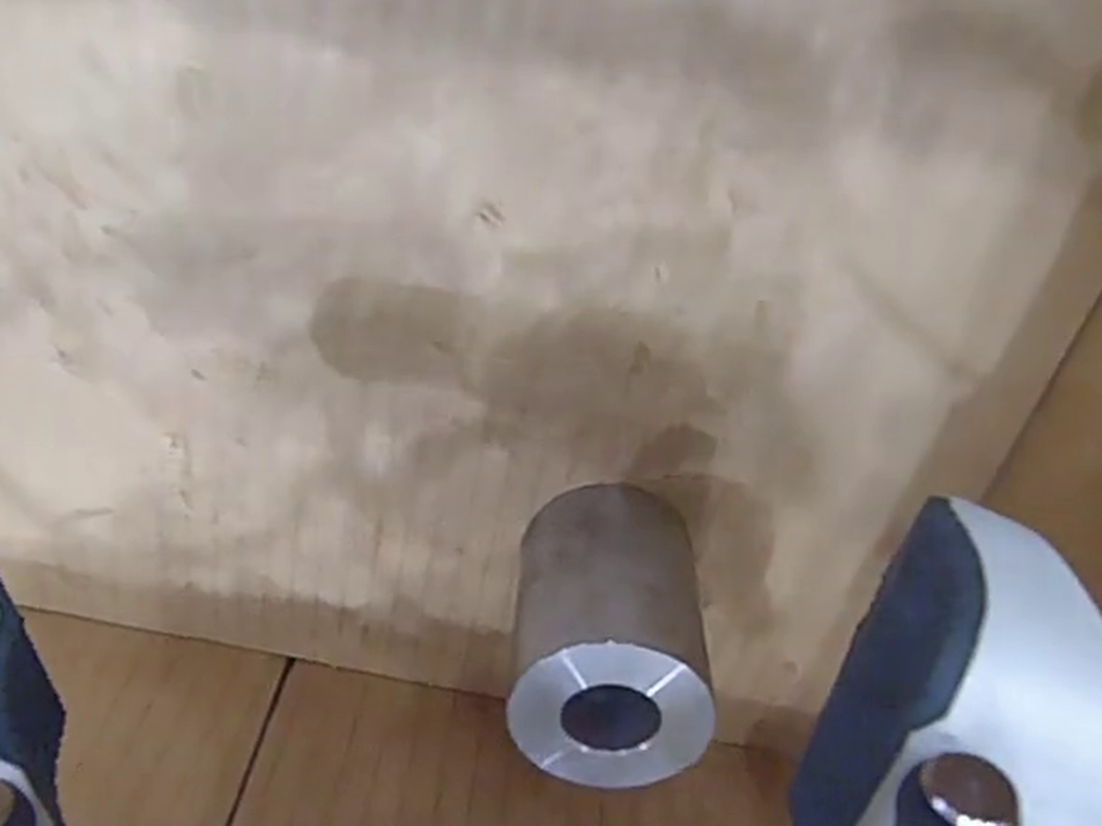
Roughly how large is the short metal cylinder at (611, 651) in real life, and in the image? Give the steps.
Physical size ≈ 6.3 cm
Edges: (611, 483), (611, 787)
Size in pixels = 787 - 483 = 304 px
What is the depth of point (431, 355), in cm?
18.7
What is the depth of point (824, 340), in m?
0.178
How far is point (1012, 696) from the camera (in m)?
0.082
